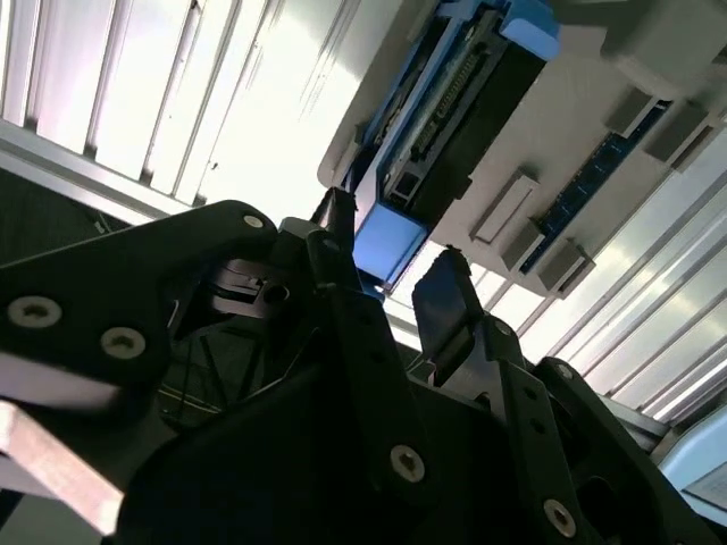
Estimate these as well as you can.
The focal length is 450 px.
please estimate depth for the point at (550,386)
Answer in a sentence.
Measured from the camera, the point at (550,386) is 11.1 cm away.
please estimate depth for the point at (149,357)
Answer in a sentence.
Measured from the camera, the point at (149,357) is 6.4 cm away.
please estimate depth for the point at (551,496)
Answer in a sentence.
Measured from the camera, the point at (551,496) is 6.9 cm away.
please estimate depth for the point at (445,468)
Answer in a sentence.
Measured from the camera, the point at (445,468) is 7.4 cm away.
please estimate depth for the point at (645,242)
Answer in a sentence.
Measured from the camera, the point at (645,242) is 33.8 cm away.
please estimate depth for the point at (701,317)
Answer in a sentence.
Measured from the camera, the point at (701,317) is 37.1 cm away.
